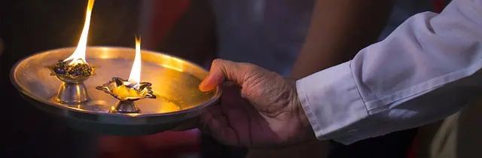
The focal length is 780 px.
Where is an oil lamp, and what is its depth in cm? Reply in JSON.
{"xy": [129, 88], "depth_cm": 96.5}
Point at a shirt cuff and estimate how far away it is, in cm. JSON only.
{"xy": [332, 102], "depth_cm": 106.0}
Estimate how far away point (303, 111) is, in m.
1.101
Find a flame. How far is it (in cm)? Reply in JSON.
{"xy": [136, 65], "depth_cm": 99.5}
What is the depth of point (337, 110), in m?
1.062
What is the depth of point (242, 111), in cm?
118.8
